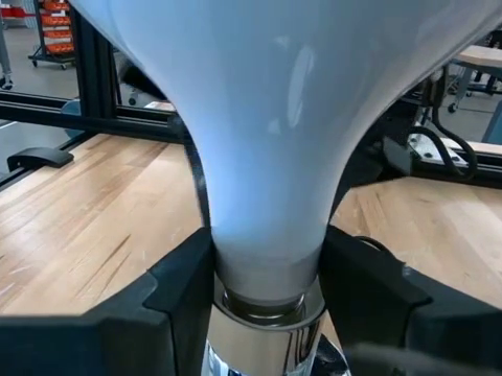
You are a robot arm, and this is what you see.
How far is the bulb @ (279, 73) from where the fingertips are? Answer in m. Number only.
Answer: 0.064
